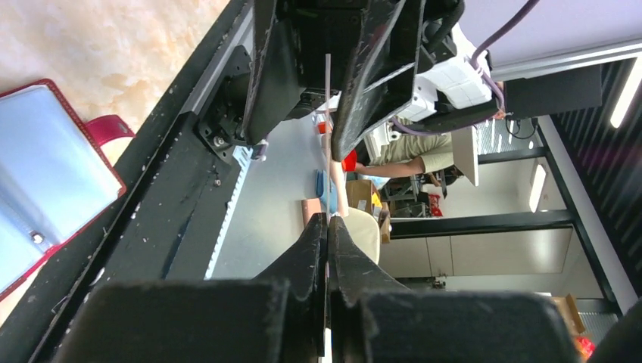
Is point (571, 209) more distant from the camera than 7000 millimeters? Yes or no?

no

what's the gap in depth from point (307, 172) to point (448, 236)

3354 millimeters

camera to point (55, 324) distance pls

235 millimeters

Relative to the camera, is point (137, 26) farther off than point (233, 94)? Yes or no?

no

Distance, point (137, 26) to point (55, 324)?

278 millimeters

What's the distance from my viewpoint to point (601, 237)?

3167 millimeters

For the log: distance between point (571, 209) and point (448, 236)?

1321 millimeters

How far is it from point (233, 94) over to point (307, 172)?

316 millimeters

